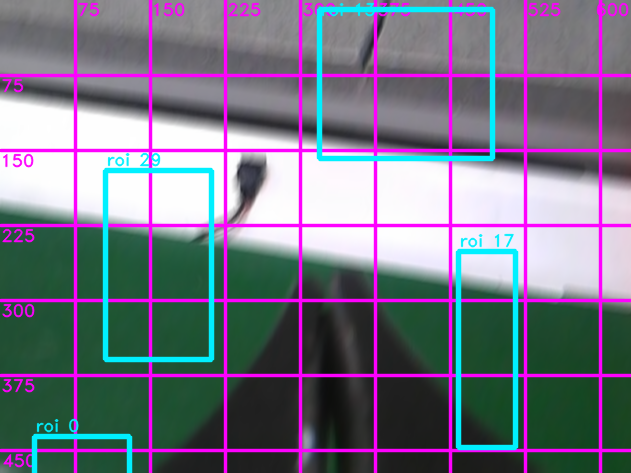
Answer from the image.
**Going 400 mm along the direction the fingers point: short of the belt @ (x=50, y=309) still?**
no

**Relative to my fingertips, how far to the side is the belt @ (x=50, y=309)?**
left 153 mm

